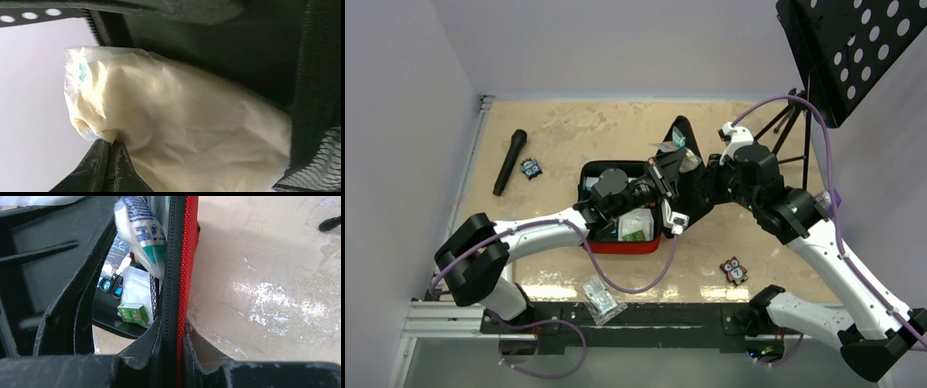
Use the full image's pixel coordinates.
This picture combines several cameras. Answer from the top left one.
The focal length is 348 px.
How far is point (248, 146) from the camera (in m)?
0.136
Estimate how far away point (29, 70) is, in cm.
57.7
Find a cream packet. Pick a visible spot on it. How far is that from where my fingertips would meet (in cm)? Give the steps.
Where the fingertips would meet: pixel (111, 147), depth ≈ 14.8 cm
Cream packet: pixel (187, 131), depth ≈ 13.5 cm
Forward = object depth - fingertip depth = 13.5 - 14.8 = -1.3 cm
Right of the fingertips ≈ 3.0 cm
Down from the fingertips ≈ -0.8 cm
Total distance = √(forward² + right² + down²) = √((-1.3)² + 3.0² + (-0.8)²) = 3.4 cm
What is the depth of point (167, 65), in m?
0.121
